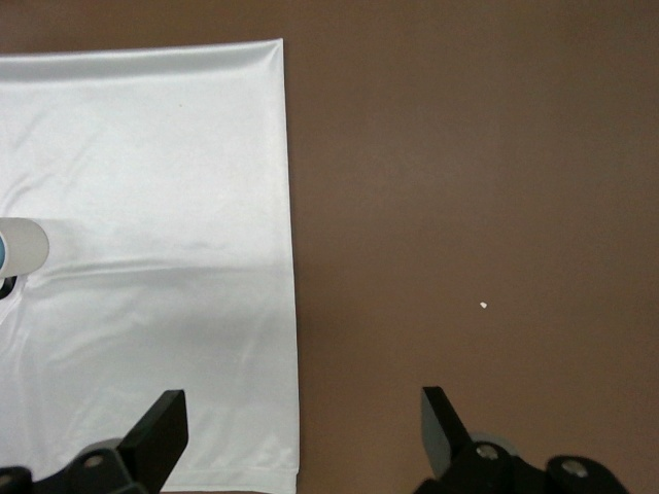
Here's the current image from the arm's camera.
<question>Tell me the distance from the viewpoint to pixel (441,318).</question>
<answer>618 millimeters.</answer>
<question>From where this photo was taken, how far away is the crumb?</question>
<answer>614 millimeters.</answer>
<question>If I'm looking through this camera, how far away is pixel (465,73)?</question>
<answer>581 millimeters.</answer>
